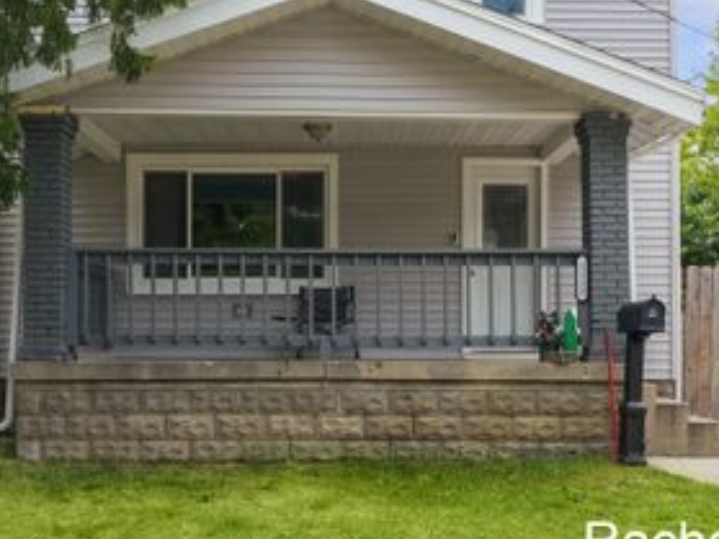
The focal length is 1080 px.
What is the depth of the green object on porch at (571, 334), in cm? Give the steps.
Endpoints: (568, 307), (573, 355)
Physical size ~ 40.8 cm
Size in the image = sqrt((573 - 568)**2 + (355 - 307)**2) = 48 px
Distance = focal length * physical size / size in the image = 1080 * 40.8 / 48 = 918.0 cm
